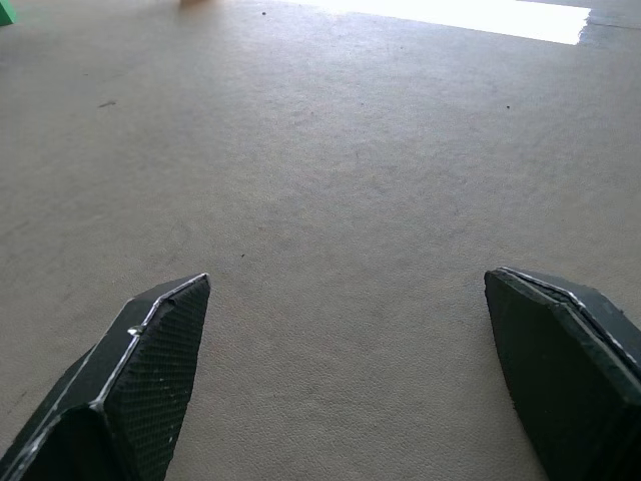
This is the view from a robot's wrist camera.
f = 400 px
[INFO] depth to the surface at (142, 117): 19.8 cm.
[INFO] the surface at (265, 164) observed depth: 15.8 cm.
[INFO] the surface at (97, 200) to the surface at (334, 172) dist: 9.3 cm.
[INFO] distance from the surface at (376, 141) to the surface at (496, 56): 9.8 cm.
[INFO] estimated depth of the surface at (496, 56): 20.4 cm.
